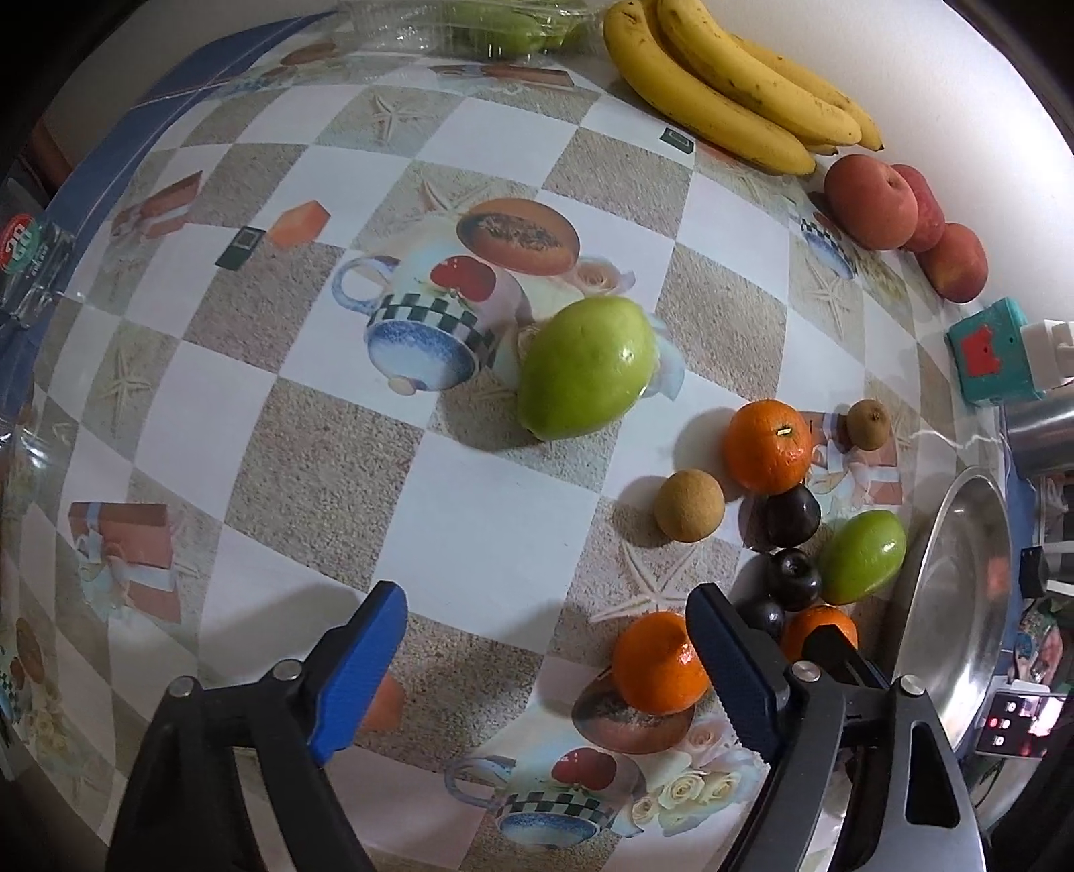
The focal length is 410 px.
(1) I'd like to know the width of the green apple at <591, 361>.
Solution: 0.037 metres
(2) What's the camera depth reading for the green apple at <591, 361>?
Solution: 0.119 metres
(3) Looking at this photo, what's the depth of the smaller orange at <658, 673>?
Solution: 0.115 metres
